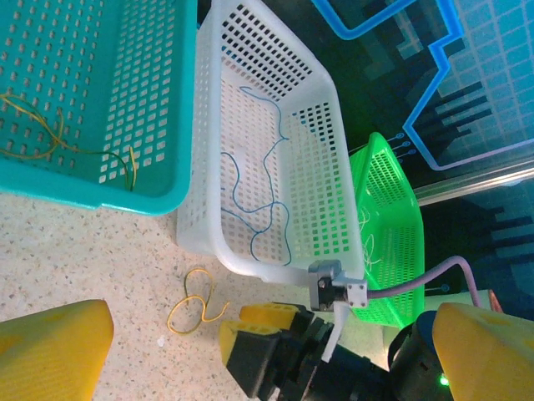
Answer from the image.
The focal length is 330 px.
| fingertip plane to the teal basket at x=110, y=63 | 28 centimetres |
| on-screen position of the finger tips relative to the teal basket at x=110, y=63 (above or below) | below |
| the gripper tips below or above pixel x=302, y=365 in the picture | above |
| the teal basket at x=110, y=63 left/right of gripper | left |
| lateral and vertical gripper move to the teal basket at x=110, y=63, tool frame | left: 16 centimetres; up: 5 centimetres |
